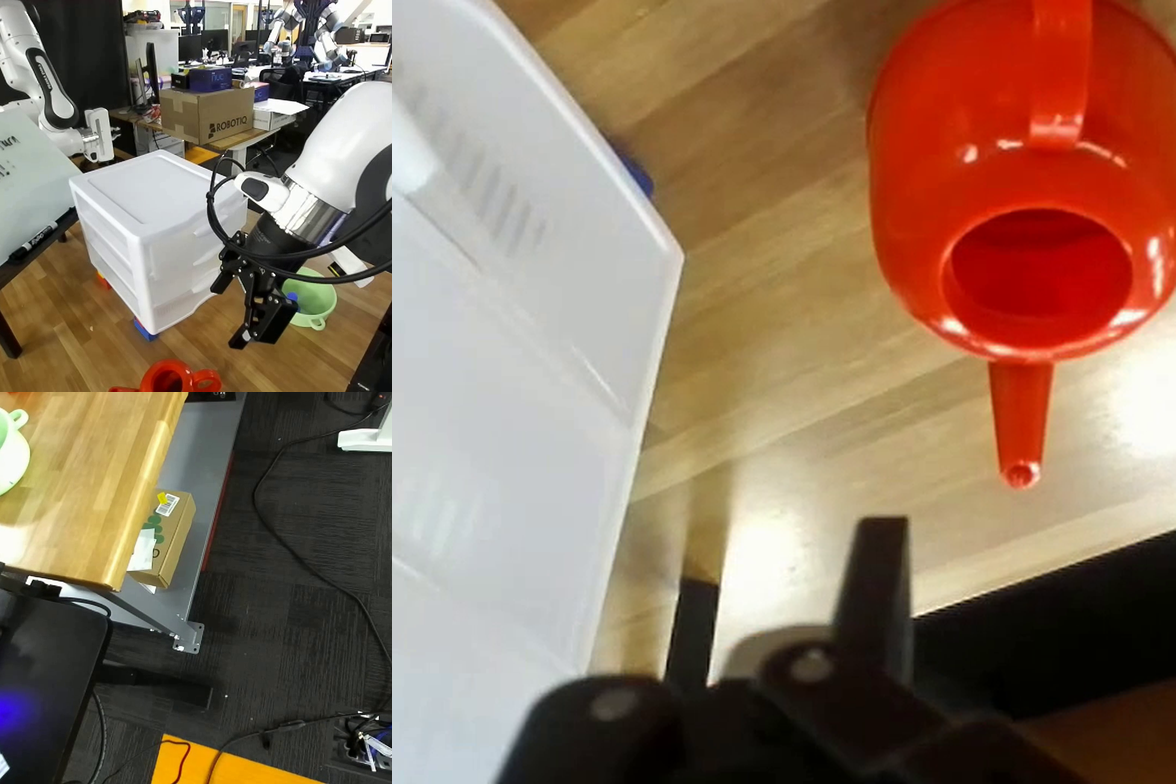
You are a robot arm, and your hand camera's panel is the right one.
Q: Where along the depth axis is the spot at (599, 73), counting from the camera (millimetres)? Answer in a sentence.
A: From the lens, the spot at (599, 73) is about 418 millimetres away.
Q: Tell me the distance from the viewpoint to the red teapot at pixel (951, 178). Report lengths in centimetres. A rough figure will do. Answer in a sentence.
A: The red teapot at pixel (951, 178) appears at a camera distance of 33 centimetres.
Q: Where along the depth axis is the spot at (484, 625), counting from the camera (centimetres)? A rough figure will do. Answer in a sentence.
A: The estimated depth of the spot at (484, 625) from the camera is 25 centimetres.
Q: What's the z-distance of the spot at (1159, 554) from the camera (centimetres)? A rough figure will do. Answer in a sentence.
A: The distance from the camera to the spot at (1159, 554) is 207 centimetres.
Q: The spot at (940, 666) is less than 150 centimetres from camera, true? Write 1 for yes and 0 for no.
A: 0
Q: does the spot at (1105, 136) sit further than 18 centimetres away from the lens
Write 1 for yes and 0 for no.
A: 1
